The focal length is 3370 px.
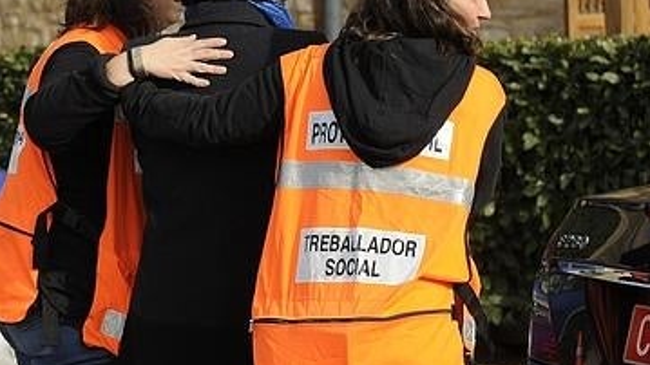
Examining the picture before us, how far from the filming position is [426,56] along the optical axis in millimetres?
5986

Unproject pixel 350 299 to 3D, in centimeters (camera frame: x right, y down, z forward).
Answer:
(4, 20, 589)

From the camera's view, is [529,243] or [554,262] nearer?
[554,262]

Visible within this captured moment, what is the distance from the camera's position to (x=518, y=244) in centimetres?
1334

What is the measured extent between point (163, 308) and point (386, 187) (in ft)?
2.16

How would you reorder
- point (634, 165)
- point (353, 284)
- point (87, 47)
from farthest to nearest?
point (634, 165) → point (87, 47) → point (353, 284)

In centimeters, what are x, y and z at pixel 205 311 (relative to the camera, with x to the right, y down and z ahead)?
(-22, 24, 630)

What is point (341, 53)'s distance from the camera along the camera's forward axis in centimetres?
607

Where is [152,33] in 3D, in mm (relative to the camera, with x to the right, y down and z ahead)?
(-372, -323, 7289)

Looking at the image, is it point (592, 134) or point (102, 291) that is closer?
point (102, 291)

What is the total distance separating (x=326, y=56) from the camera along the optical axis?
611 cm

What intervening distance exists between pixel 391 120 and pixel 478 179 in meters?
0.28

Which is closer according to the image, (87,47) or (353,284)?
(353,284)

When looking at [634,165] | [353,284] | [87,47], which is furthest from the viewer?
[634,165]

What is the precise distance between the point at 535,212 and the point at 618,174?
17.3 inches

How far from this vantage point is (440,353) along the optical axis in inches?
234

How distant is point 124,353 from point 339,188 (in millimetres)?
950

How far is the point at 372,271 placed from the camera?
587 centimetres

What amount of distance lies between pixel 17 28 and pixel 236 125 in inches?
928

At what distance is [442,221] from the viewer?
5922 millimetres

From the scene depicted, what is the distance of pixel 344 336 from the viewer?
5878mm

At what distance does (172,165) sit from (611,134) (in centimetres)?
648

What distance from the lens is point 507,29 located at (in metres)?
24.8
